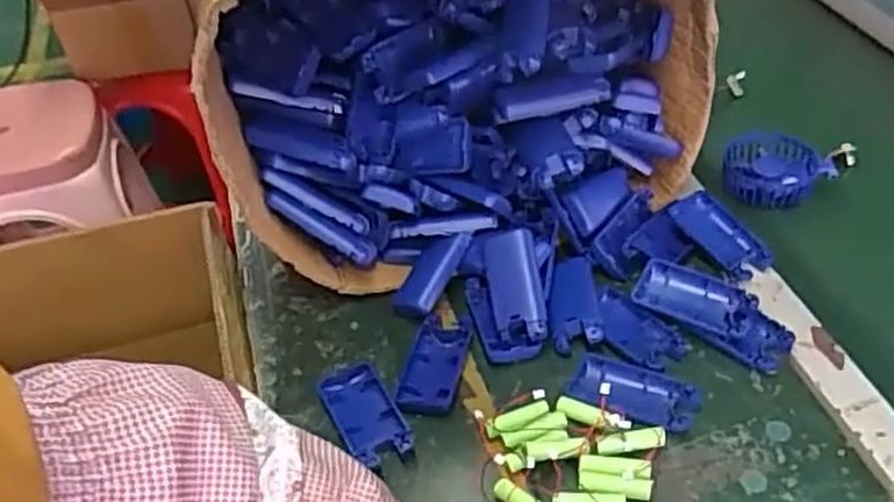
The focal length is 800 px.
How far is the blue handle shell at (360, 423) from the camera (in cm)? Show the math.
Edge pixels: (352, 365), (401, 459)
Physical size ~ 8.1 cm
Size in pixels = sqrt((401 - 352)**2 + (459 - 365)**2) = 106 px
Distance from the camera = focal length * physical size / size in pixels = 800 * 8.1 / 106 = 61.1 cm
